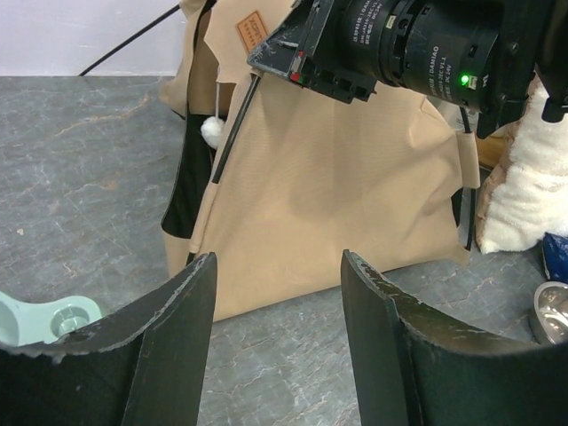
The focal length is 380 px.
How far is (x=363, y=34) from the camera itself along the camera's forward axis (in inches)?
9.11

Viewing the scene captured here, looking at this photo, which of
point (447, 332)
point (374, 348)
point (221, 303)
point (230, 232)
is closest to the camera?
point (447, 332)

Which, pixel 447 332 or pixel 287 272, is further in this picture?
pixel 287 272

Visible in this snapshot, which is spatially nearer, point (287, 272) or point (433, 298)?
point (287, 272)

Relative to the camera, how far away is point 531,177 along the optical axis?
0.58 meters

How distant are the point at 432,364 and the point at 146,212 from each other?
20.65 inches

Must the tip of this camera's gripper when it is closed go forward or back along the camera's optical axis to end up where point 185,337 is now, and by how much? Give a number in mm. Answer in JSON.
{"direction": "back", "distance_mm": 51}

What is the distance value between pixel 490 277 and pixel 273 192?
1.403ft

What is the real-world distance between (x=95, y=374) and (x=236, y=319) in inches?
17.26

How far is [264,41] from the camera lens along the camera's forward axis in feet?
1.03

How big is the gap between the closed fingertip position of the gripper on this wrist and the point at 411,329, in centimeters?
7.8

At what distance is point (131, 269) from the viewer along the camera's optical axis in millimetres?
482

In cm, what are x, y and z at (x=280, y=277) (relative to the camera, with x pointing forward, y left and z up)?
(44.7, 0.4, -7.5)

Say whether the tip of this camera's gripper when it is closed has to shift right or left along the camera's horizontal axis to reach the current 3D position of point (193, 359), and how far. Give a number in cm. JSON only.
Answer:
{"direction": "left", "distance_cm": 2.4}

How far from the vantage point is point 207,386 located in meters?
0.42

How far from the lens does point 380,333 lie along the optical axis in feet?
0.30

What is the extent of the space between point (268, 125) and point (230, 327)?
251 millimetres

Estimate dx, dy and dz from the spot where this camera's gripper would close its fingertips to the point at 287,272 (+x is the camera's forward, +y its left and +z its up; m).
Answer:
(0.298, -0.006, -0.050)

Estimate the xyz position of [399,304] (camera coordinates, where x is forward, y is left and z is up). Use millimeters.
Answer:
(93, -28, -22)

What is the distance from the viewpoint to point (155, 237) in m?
0.52

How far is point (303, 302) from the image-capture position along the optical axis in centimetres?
51.1

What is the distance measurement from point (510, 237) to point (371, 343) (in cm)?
63.3

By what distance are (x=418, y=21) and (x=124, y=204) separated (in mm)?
455

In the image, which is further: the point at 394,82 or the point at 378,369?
the point at 394,82

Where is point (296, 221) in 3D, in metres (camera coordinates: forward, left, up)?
(0.432, -0.014, -0.010)

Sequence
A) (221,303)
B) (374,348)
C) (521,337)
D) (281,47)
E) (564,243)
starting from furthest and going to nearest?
1. (564,243)
2. (521,337)
3. (221,303)
4. (281,47)
5. (374,348)

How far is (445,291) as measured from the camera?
22.84 inches
